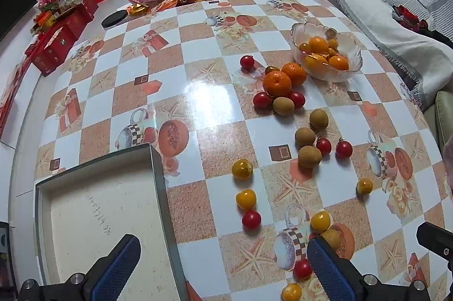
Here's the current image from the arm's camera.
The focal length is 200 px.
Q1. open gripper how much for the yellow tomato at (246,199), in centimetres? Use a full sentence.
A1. The physical width of the yellow tomato at (246,199) comes out to 2.1 centimetres.

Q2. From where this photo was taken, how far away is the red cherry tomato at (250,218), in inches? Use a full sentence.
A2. Relative to the camera, the red cherry tomato at (250,218) sits at a depth of 7.8 inches.

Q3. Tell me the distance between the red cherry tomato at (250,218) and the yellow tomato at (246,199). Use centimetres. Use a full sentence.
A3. Measured point to point, the red cherry tomato at (250,218) and the yellow tomato at (246,199) are 1.9 centimetres apart.

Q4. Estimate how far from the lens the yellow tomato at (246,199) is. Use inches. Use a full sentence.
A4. From where the picture was taken, the yellow tomato at (246,199) is about 7.9 inches away.

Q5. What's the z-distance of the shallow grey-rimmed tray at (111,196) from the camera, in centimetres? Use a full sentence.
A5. Relative to the camera, the shallow grey-rimmed tray at (111,196) sits at a depth of 22.4 centimetres.

